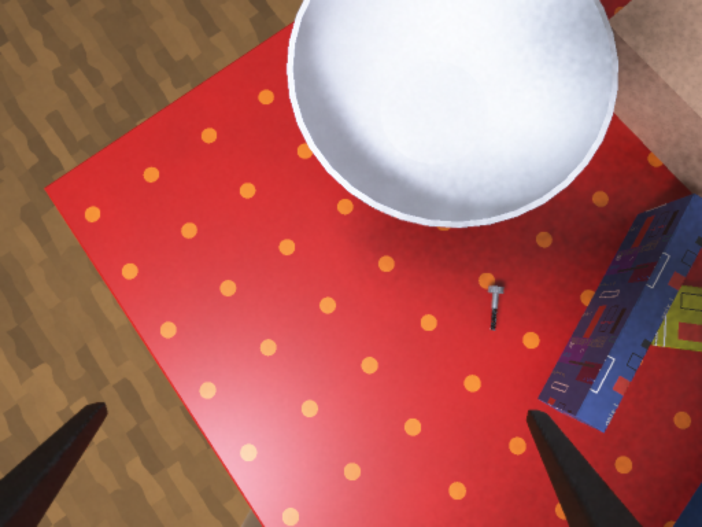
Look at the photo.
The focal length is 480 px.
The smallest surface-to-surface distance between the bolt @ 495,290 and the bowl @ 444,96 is 48 mm.
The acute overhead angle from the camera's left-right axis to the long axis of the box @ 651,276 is 59 degrees.
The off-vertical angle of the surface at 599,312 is 0 degrees.
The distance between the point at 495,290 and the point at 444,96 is 129 mm.
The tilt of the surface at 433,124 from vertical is 90 degrees.
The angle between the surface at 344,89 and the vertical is 49 degrees.
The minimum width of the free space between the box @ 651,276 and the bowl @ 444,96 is 58 mm.
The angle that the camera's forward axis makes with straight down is 6 degrees.
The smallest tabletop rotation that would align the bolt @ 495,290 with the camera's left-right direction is 84 degrees.
